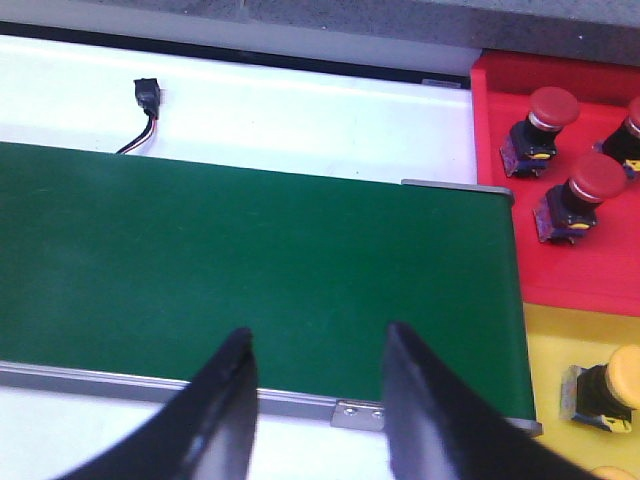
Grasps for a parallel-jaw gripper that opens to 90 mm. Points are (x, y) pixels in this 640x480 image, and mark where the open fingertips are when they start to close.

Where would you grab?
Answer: [[546, 173], [615, 221]]

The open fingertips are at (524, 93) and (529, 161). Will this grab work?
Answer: Yes

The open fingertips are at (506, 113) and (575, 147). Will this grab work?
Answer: Yes

